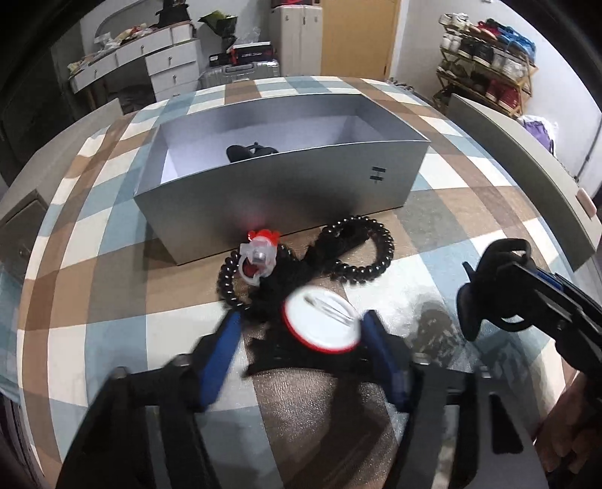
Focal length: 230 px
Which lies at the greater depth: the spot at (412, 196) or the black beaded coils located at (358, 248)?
the spot at (412, 196)

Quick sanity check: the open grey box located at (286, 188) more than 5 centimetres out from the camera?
yes

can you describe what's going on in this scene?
a table with a brown, blue and white checked cover has an open grey box on it, with a few small hair-accessory-looking things in front, including black beaded coils and a white piece with a red rim. black gripper fingers with blue pads reach in from the bottom, and another black device shows at the right. behind the table there's a white desk with drawers and a rack of shoes.

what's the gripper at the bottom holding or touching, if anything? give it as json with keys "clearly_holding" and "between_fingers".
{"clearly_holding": false, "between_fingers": "white oval piece with a red rim"}

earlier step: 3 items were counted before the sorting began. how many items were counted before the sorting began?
3 items

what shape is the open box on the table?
it's rectangular.

